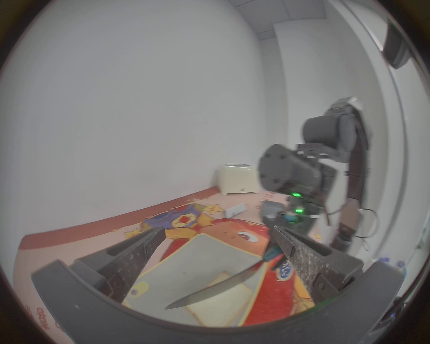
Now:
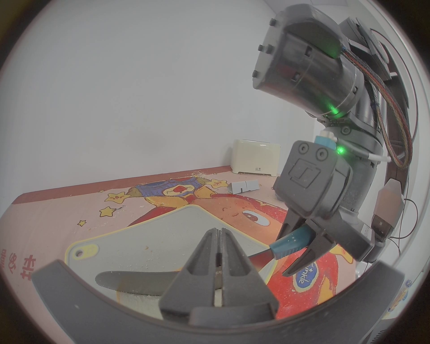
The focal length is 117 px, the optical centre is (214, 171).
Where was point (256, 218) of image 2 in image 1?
[248, 237]
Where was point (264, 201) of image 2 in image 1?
[251, 221]
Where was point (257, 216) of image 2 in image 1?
[248, 235]
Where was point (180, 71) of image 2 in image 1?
[170, 105]
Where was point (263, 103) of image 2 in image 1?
[242, 124]
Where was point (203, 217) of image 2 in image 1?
[212, 243]
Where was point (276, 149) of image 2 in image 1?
[257, 170]
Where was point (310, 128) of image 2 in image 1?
[286, 141]
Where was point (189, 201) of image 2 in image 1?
[196, 230]
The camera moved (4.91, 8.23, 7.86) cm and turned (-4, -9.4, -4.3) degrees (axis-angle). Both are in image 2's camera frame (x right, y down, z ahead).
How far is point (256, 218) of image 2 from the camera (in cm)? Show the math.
In image 1: (248, 237)
Lens distortion: too large to triangulate
Estimated depth ~ 22.2 cm
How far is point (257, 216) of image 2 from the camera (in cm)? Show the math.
In image 1: (248, 235)
Lens distortion: too large to triangulate
Estimated depth ~ 23.1 cm
